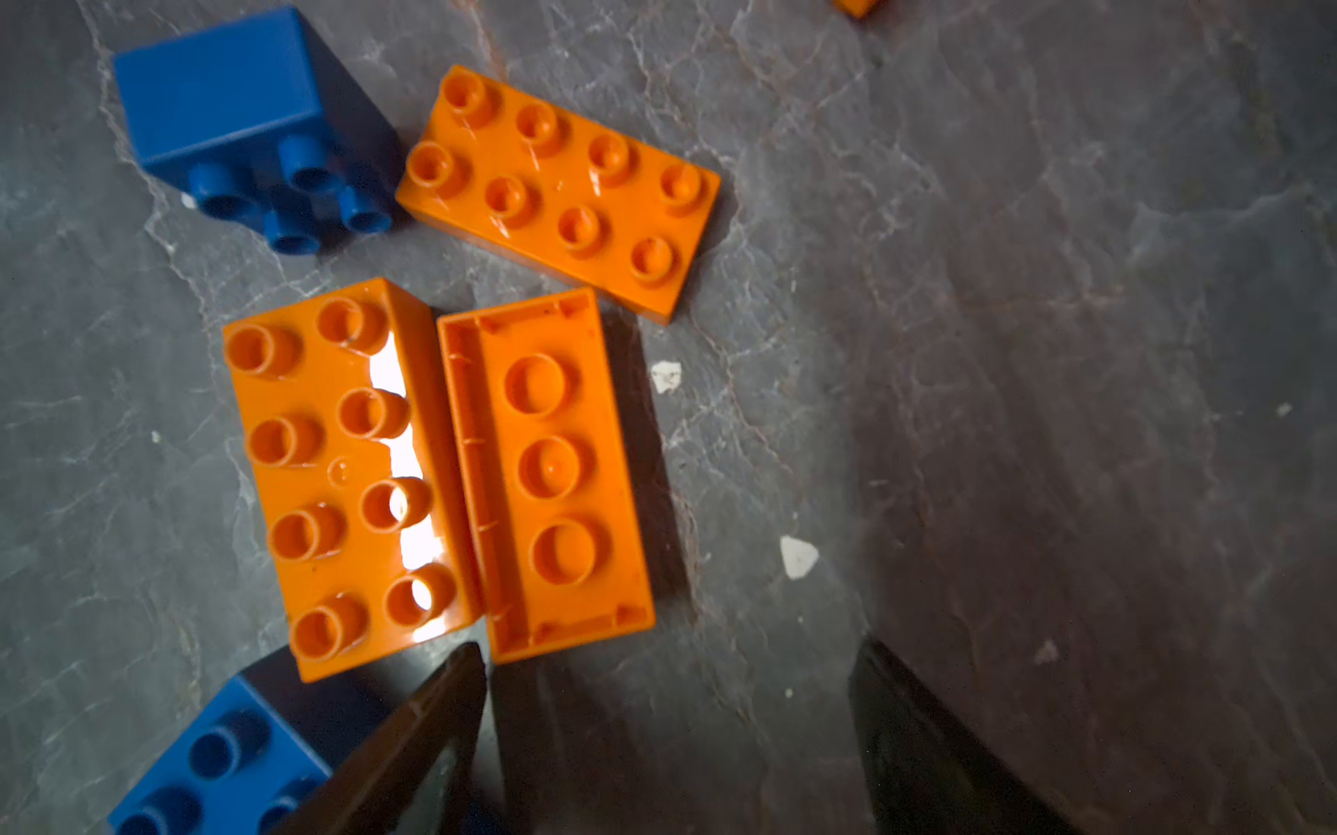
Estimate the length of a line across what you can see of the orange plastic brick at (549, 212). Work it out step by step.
Physical size ≈ 3.3 cm
Opposite edges: (528, 264), (589, 120)
Size in the image = sqrt((589 - 528)^2 + (264 - 120)^2) = 156 px
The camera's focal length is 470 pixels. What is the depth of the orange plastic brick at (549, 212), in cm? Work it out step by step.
Depth = focal length * physical size / size in the image = 470 * 3.3 / 156 = 9.9 cm
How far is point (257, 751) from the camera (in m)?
0.083
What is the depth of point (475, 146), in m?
0.101
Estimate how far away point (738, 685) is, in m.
0.103
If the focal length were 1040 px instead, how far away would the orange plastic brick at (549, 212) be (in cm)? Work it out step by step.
Depth = focal length * physical size / size in the image = 1040 * 3.3 / 156 = 22.0 cm
